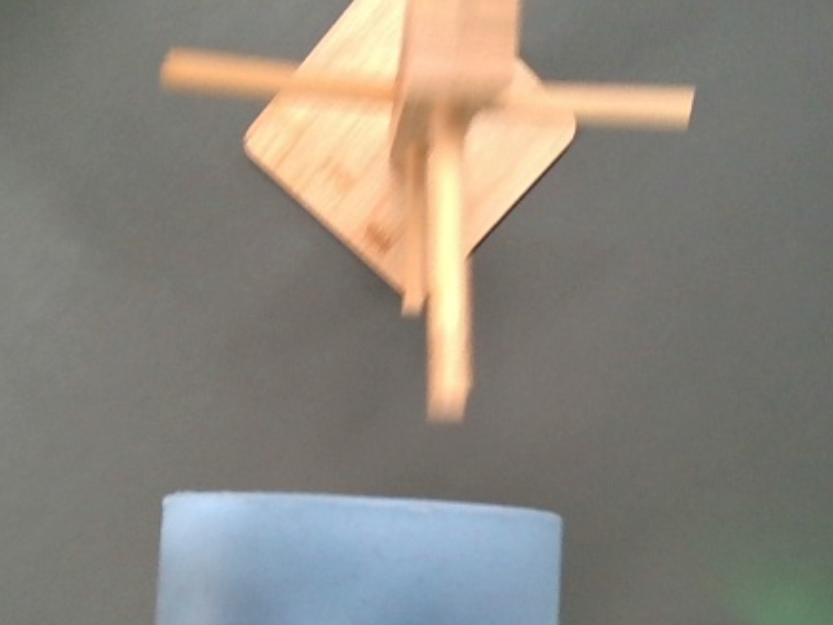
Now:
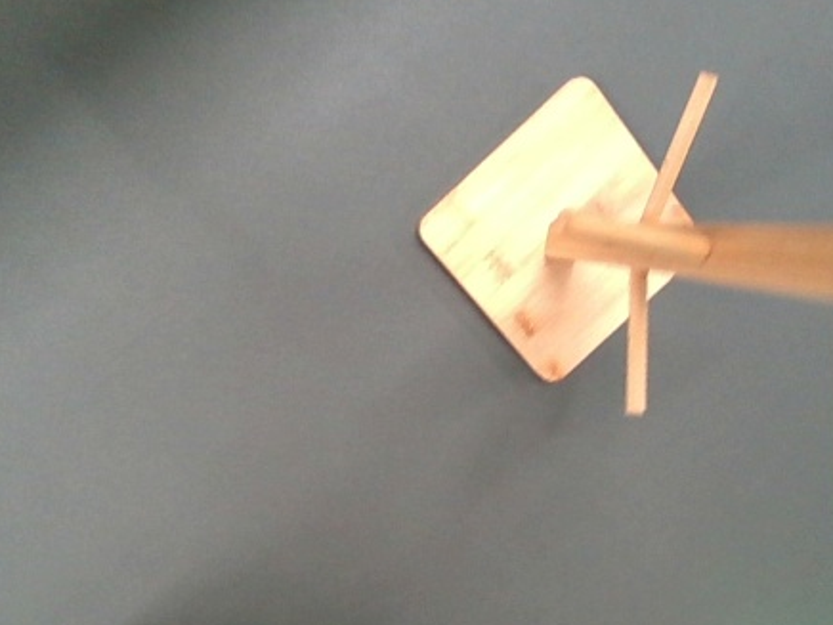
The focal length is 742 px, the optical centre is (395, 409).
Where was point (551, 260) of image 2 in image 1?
[396, 163]
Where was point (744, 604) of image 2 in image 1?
[686, 539]
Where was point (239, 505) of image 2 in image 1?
[109, 451]
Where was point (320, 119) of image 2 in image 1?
[128, 37]
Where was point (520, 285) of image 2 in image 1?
[366, 194]
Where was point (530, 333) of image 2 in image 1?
[385, 247]
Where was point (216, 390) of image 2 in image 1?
[68, 334]
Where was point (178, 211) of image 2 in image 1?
[1, 152]
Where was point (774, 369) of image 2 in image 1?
[690, 267]
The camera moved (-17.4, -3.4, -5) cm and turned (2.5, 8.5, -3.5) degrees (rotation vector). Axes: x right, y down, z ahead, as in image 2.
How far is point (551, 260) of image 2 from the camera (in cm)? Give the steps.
In image 1: (396, 163)
Lens distortion: small
Without the rotation = (396, 163) rotated by (-2.5, -8.5, 3.5) degrees = (300, 194)
Parallax in x = 300 - 551 = -251 px
Pixels from centre = 300 - 395 = -95 px
Depth = (focal length * move right - pixels from centre * move ahead) / parallax = (742 * (-17.4) - (-95) * (-5)) / (-251) = (-12910.8 - 475) / (-251) = -13385.8 / (-251) = 53.3 cm
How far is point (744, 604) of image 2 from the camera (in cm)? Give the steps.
In image 1: (686, 539)
Lens distortion: small
Without the rotation = (686, 539) rotated by (-2.5, -8.5, 3.5) degrees = (558, 580)
Parallax in x = 558 - 744 = -186 px
Pixels from centre = 558 - 395 = 163 px
Depth = (focal length * move right - pixels from centre * move ahead) / parallax = (742 * (-17.4) - 163 * (-5)) / (-186) = (-12910.8 - (-815)) / (-186) = -12095.8 / (-186) = 65.0 cm
